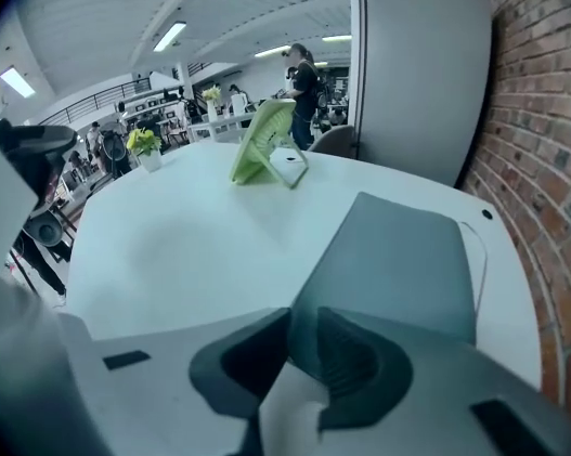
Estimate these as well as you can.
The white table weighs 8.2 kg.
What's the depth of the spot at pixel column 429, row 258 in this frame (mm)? 123
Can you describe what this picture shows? A gripper's view over a white table with a grey flat panel and a green slatted stand on it, with people and equipment in a workshop-like room behind.
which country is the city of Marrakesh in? Morocco
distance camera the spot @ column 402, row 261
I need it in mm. 127
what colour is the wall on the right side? The wall on the right is reddish-brown brick.
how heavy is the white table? The white table weighs 8.2 kg.
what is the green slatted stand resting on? the white table
